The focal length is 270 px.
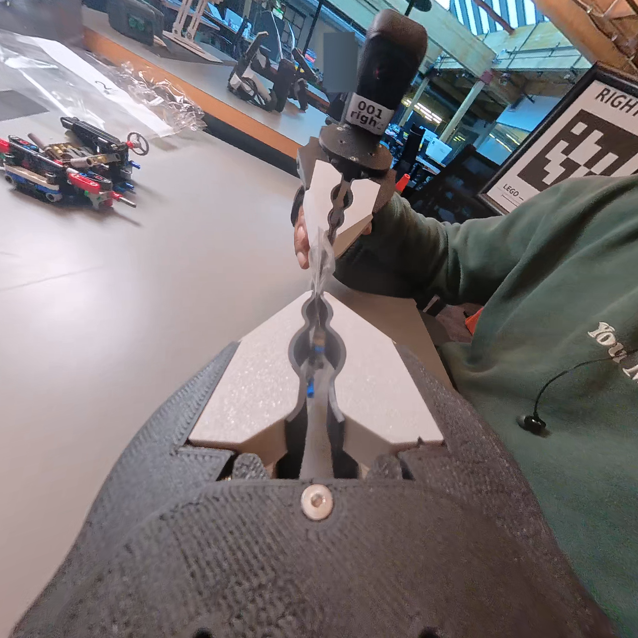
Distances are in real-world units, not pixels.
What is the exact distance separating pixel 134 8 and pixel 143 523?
904 mm

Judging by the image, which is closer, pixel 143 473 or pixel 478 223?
pixel 143 473

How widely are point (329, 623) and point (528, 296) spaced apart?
39.0 centimetres

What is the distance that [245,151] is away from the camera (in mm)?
614

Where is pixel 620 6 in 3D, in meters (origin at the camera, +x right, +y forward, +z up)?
(3.835, 3.404, 3.970)

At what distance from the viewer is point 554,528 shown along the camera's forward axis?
8.32 inches

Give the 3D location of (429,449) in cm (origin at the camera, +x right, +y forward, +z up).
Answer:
(2.6, 6.4, -3.1)

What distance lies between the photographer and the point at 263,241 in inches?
14.57

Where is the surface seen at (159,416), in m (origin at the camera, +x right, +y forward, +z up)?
(-0.041, 0.070, -0.026)

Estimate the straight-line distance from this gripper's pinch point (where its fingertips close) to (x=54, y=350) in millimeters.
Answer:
168

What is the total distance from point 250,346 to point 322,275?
6.8 cm

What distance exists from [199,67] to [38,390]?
0.90m

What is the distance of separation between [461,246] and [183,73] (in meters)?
0.67

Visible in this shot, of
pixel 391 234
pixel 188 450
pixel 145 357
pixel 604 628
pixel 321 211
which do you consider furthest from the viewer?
pixel 391 234

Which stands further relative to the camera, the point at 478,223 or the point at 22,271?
the point at 478,223

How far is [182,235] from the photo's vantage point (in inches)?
11.81

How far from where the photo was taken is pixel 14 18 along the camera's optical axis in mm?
363

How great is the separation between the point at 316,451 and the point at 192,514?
0.534ft

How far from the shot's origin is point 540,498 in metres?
0.22

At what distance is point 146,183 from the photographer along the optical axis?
0.34 metres

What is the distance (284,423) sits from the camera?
0.07m

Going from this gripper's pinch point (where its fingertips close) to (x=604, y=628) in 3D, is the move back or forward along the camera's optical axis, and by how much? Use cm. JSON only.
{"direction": "back", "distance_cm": 11.2}

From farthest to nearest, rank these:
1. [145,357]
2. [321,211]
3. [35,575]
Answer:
[321,211]
[145,357]
[35,575]

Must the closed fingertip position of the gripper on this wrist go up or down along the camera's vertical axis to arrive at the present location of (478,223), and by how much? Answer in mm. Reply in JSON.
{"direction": "up", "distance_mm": 127}

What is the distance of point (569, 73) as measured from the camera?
459.5 cm

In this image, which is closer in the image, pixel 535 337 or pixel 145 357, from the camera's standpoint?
pixel 145 357

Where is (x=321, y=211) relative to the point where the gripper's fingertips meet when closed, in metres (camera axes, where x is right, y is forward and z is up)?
(0.002, 0.059, 0.071)
